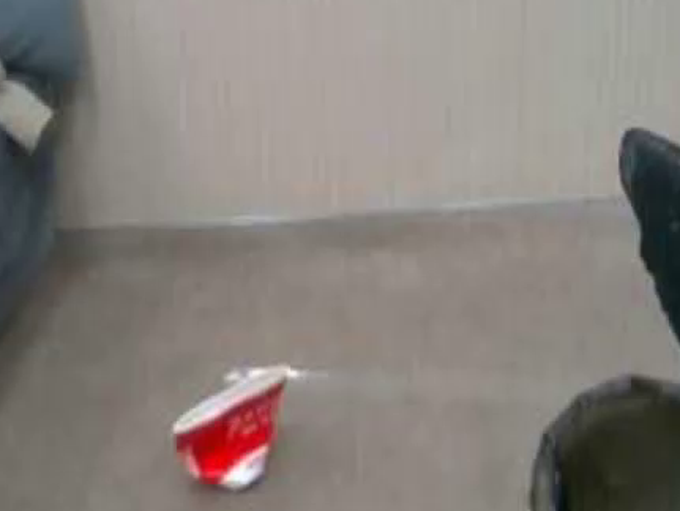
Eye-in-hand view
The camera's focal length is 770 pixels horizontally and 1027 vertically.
Which is nearer to the camera, would you say: the point at [11, 336] or the point at [622, 95]? Return JSON. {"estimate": "point at [11, 336]"}
Find the depth of the point at [330, 286]. Measure in feet. Return JSON. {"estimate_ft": 4.3}
Is the distance from the camera to the point at [114, 227] greater than the distance to the point at [590, 297]? Return JSON. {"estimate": true}
Give me the depth of the point at [316, 320]. Measure in feet. Return JSON. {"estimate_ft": 4.0}
The point at [183, 308] is how far from the camera in feet? Return JSON. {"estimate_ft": 4.1}
Estimate how far the point at [316, 320] lies from the point at [11, 336] in the physical scene. Measure in feet. Return JSON. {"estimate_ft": 1.6}
